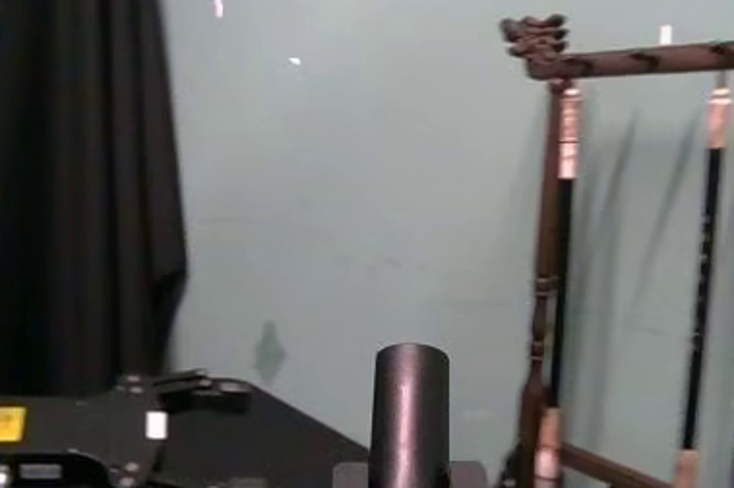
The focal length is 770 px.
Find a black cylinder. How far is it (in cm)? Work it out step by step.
Pixel: (409, 438)
Endpoints: (370, 443), (448, 443)
Size in the image = 448 − 370 = 78 px
Physical size ≈ 1.6 cm
Depth = focal length × physical size ÷ size in the image = 770 × 1.6 ÷ 78 = 15.8 cm
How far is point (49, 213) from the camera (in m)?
0.99
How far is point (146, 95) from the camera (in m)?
1.02
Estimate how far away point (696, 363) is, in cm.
37.9
